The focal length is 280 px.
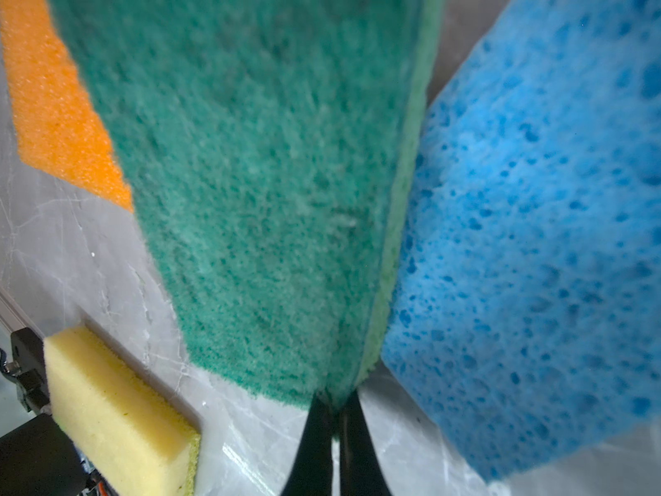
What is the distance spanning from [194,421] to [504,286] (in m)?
0.173

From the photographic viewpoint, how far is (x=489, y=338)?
67 millimetres

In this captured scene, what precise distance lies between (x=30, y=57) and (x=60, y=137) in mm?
31

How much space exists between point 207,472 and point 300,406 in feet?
0.390

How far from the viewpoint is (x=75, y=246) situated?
6.93 inches

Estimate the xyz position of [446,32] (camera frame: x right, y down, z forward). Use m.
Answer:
(0.029, -0.050, 0.067)

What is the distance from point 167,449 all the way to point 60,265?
0.138 meters

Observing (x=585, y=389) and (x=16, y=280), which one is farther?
(x=16, y=280)

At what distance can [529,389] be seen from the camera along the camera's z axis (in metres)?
0.065

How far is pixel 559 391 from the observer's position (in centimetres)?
6.3

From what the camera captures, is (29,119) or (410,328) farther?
(29,119)

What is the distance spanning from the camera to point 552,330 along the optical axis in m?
0.060

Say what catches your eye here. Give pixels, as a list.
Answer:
- green sponge (258, 193)

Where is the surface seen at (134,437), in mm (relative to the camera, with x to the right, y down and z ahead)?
(-102, 92, 150)

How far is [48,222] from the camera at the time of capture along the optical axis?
184 millimetres

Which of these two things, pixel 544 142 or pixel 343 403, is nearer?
pixel 544 142

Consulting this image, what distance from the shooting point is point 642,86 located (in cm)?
4.6

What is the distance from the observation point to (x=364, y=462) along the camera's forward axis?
0.064 m
